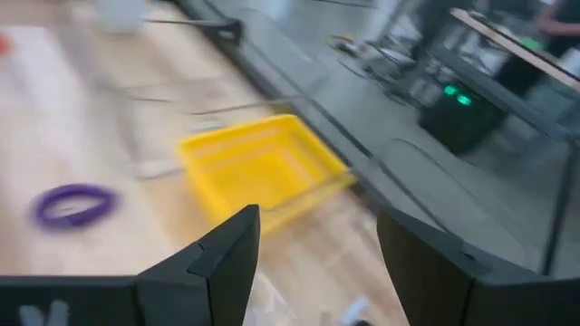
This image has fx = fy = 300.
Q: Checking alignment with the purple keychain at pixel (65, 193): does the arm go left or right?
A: Left.
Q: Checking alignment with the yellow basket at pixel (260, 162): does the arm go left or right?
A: Left.
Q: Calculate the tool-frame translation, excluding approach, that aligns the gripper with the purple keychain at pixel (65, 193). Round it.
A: Left 0.20 metres / down 0.05 metres.
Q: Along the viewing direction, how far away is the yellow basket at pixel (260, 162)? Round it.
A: 0.35 metres.
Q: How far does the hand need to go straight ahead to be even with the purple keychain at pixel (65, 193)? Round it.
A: 0.12 metres.
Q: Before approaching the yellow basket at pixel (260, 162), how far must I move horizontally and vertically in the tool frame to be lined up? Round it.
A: Left 0.05 metres / down 0.06 metres.
